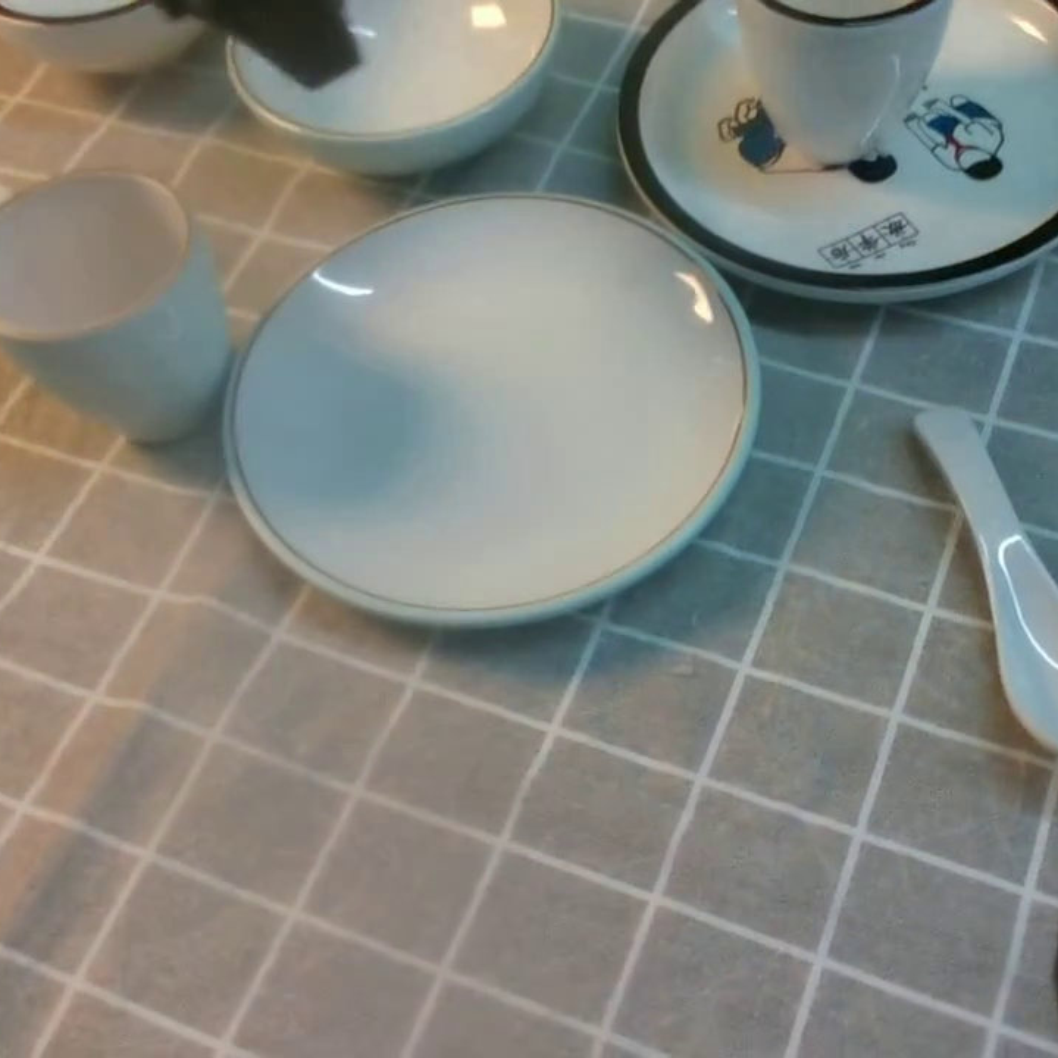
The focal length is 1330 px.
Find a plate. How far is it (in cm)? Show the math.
Position in the image: (494, 398)
Opposite edges: (227, 410), (757, 410)
Apparent span = 757 − 227 = 530 px
Actual span ≈ 18.0 cm
Distance from the camera = focal length × actual span ÷ apparent span = 1330 × 18.0 ÷ 530 = 45.2 cm
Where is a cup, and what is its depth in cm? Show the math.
Position in the image: (90, 276)
Opposite edges: (32, 375), (201, 230)
Apparent span = √((201 − 32)² + (375 − 230)²) = 223 px
Actual span ≈ 6.9 cm
Distance from the camera = focal length × actual span ÷ apparent span = 1330 × 6.9 ÷ 223 = 41.2 cm
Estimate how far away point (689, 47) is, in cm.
53.7
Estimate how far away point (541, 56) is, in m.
0.51
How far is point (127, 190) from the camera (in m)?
0.43
